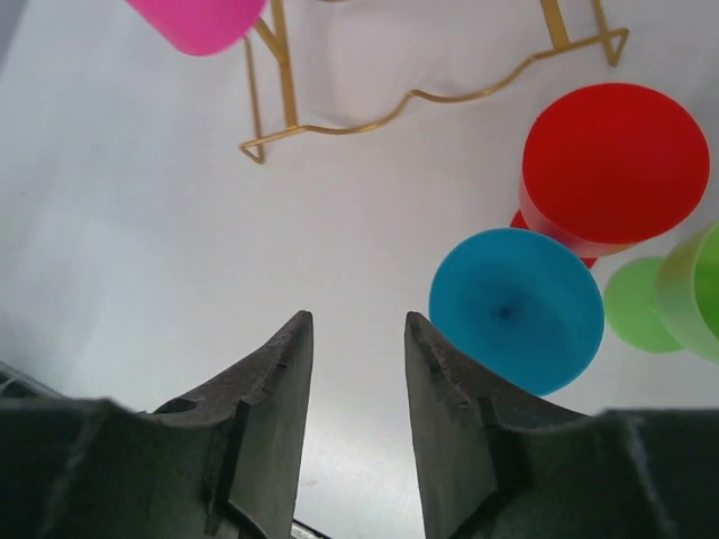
[request] Okay, how far behind pixel column 275, row 441 does pixel column 157, row 294 sit? Answer in centimeters.
[reply] 38.5 cm.
[request] how far pixel column 91, row 264 from pixel column 275, row 441
Answer in centimeters.
[reply] 50.8 cm.
[request] Depth order question: does pixel column 91, row 264 come after pixel column 472, row 272 going away from the camera? Reply YES or NO.
[reply] YES.
[request] Between pixel column 157, row 294 and pixel column 472, row 272, how far is it? Answer in centimeters.
[reply] 35.0 cm.
[request] Guess how far pixel column 339, row 437 is from the lens. Answer in centimeters.
[reply] 39.7 cm.
[request] What distance separates pixel column 339, row 437 from pixel column 384, row 87? Answer in centimeters.
[reply] 33.7 cm.
